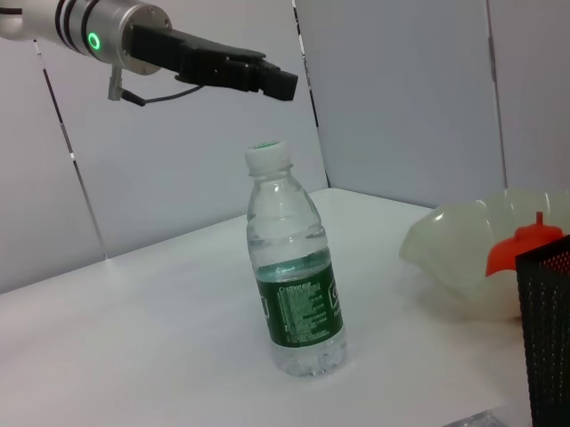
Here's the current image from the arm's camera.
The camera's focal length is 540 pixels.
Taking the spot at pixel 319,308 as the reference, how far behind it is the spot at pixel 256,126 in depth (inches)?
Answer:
The spot at pixel 256,126 sits deeper in the scene than the spot at pixel 319,308, by 19.8 inches.
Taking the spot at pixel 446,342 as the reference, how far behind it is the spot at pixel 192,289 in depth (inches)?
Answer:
The spot at pixel 192,289 sits deeper in the scene than the spot at pixel 446,342, by 8.5 inches.
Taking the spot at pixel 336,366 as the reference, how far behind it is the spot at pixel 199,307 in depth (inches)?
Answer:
The spot at pixel 199,307 sits deeper in the scene than the spot at pixel 336,366, by 6.3 inches.
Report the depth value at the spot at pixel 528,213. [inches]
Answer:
The spot at pixel 528,213 appears at a camera distance of 21.3 inches.
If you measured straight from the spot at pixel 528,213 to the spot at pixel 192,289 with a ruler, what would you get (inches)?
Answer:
Measured point to point, the spot at pixel 528,213 and the spot at pixel 192,289 are 14.8 inches apart.
